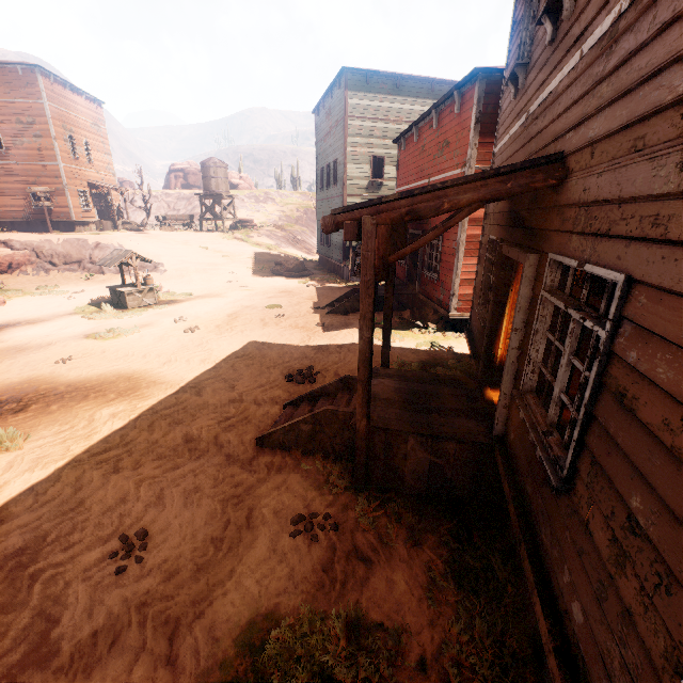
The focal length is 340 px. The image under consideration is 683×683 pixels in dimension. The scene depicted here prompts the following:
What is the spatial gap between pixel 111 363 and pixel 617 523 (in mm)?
10430

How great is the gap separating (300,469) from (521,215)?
190 inches

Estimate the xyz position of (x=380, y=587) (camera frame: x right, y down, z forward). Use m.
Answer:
(0.41, 2.59, 3.60)

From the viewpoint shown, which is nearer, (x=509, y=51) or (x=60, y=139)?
(x=509, y=51)

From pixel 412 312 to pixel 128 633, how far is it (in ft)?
33.5

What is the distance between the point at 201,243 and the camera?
29219 mm

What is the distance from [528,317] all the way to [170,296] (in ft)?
55.7

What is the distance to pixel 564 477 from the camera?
2426mm

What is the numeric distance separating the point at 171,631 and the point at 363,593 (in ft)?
6.09

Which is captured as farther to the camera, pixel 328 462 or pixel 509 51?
pixel 509 51

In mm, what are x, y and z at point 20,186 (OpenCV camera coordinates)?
(-24577, -11900, 26172)

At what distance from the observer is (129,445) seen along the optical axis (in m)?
5.78

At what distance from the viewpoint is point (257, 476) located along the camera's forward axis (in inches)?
202

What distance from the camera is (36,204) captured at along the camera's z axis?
24.8m

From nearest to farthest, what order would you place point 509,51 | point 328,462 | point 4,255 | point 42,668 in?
point 42,668 → point 328,462 → point 509,51 → point 4,255

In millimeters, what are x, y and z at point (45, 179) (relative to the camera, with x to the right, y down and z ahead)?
(-22709, -12398, 26188)

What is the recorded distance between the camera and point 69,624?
10.6 ft

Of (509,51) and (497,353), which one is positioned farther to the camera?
(509,51)

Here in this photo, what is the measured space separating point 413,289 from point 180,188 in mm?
60438

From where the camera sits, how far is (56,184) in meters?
26.4

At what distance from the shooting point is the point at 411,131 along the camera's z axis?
1389 cm

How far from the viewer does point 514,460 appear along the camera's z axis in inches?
149

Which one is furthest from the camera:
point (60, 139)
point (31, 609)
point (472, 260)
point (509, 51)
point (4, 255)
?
point (60, 139)
